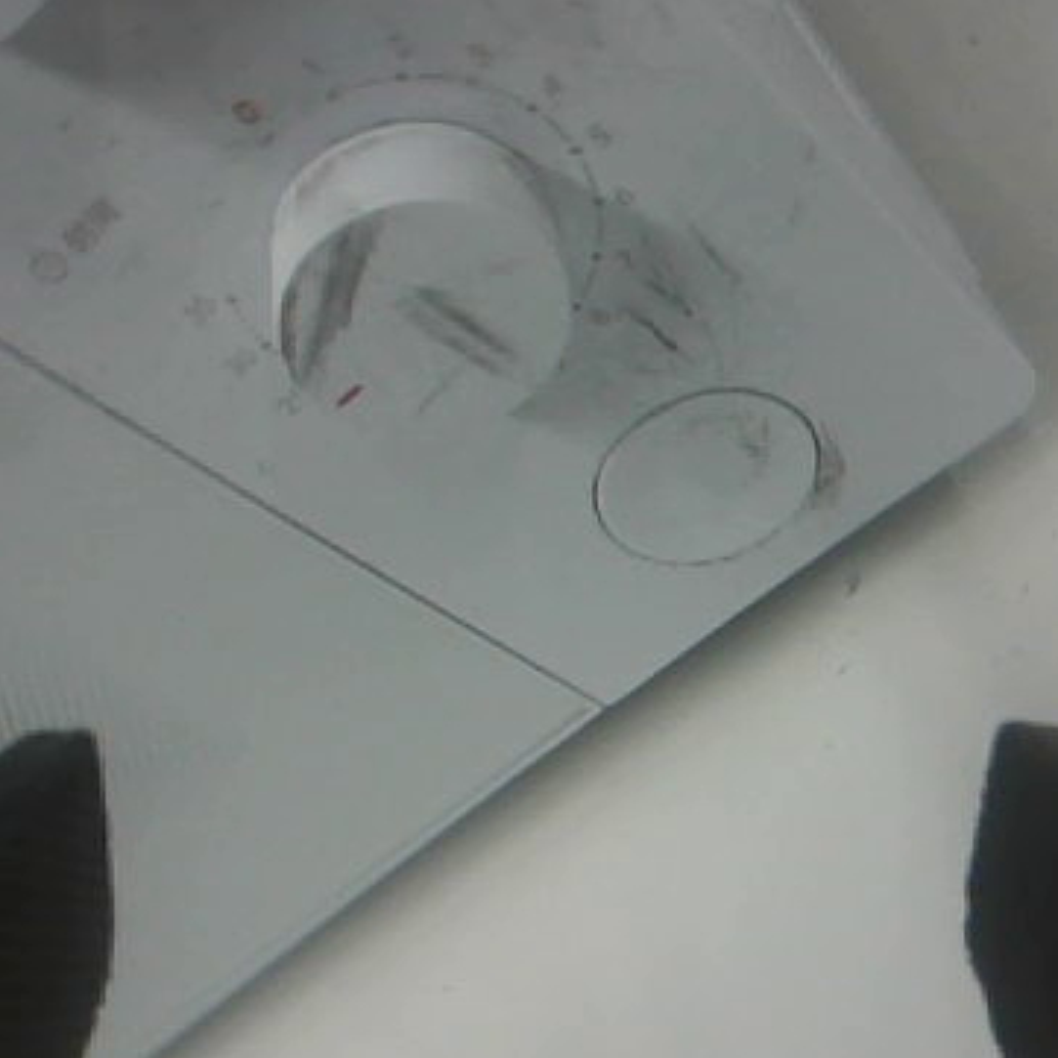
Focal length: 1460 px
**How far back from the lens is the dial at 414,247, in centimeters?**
17.1 centimeters.

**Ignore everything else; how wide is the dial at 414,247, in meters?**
About 0.035 meters.

